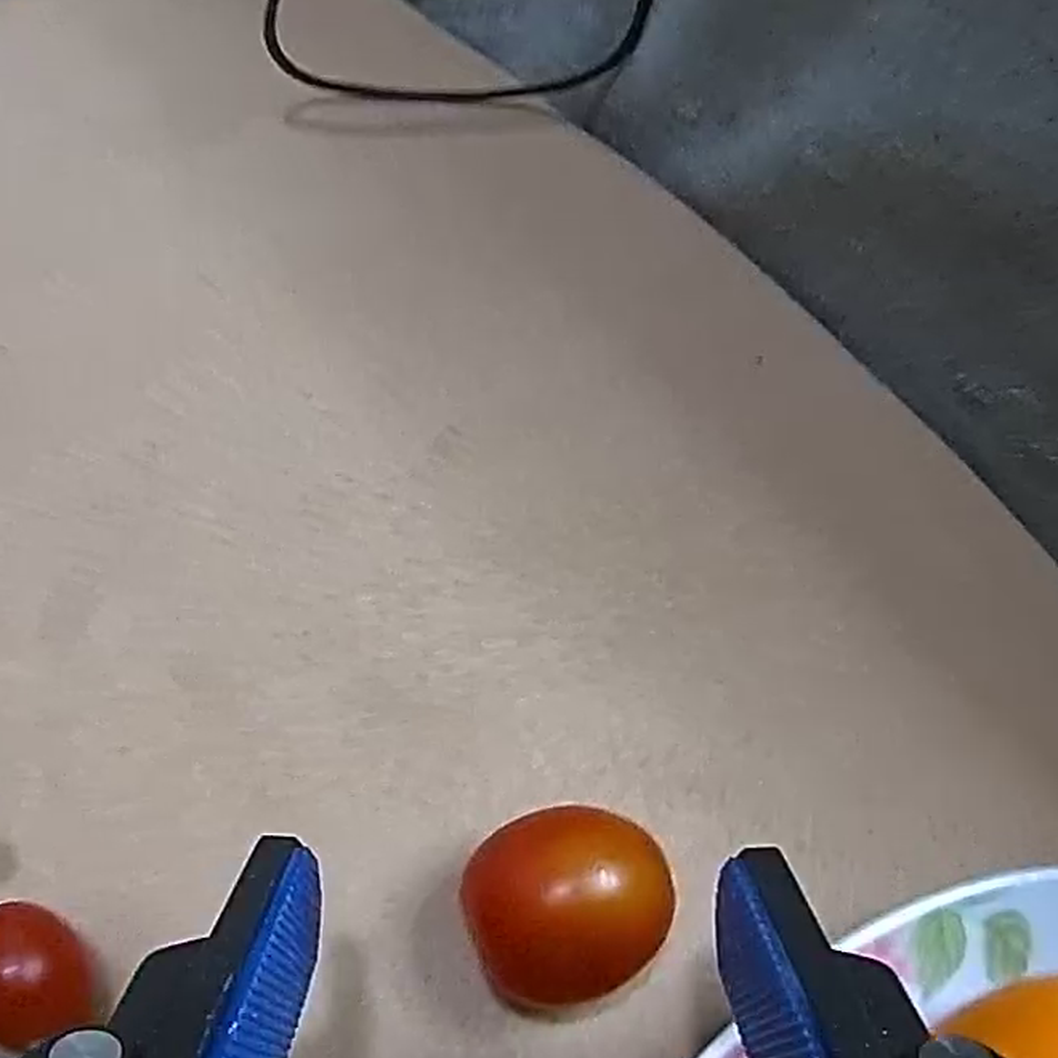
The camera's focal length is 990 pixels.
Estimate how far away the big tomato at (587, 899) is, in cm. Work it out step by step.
True span ~ 3.2 cm
Edges: (470, 943), (671, 869)
Span in pixels = sqrt((671 - 470)**2 + (943 - 869)**2) = 214 px
Distance from the camera = focal length * true span / span in pixels = 990 * 3.2 / 214 = 14.8 cm
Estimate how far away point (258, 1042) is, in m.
0.09
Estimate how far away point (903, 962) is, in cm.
13.5
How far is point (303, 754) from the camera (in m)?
0.17
